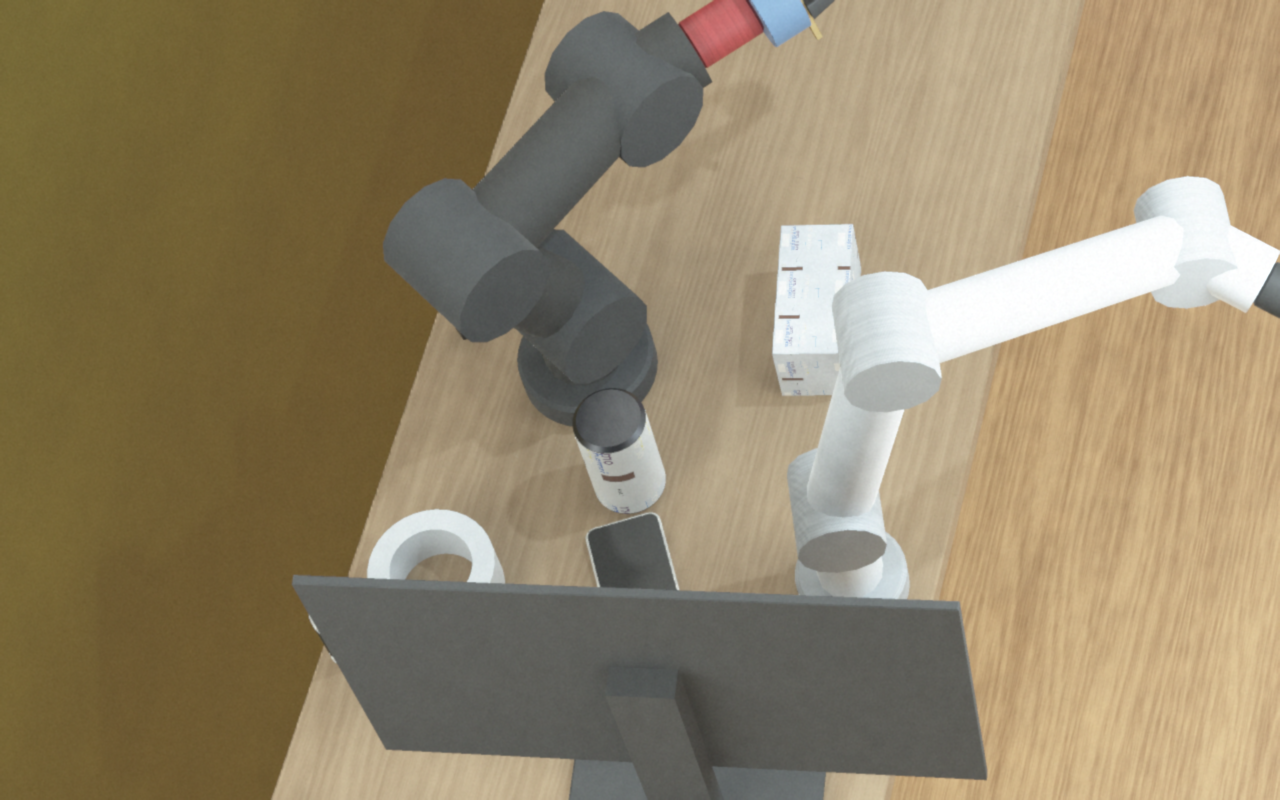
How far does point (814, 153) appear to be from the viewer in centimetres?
301.2

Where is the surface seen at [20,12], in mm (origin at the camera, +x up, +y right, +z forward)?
(343, -548, 2774)

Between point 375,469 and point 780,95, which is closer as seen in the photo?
point 780,95

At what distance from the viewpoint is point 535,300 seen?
268.5 centimetres

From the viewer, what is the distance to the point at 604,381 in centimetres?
288.0

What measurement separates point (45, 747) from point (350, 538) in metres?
0.782

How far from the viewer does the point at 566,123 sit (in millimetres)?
2720

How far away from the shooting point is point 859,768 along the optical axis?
8.462ft

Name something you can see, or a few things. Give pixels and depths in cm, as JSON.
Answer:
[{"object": "box", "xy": [809, 303], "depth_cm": 283.8}]

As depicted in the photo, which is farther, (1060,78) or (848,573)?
(1060,78)

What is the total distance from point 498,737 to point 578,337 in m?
0.377

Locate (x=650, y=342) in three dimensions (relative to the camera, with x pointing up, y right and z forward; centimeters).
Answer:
(5.3, 1.0, 289.6)

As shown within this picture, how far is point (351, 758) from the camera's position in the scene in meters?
2.768

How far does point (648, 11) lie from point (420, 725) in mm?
859

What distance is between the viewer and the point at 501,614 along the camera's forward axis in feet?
7.883

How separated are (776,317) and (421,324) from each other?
3.737ft

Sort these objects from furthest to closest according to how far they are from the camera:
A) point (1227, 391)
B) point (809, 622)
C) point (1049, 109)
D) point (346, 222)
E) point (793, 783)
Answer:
1. point (1227, 391)
2. point (346, 222)
3. point (1049, 109)
4. point (793, 783)
5. point (809, 622)

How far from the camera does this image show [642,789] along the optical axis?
2.697 m
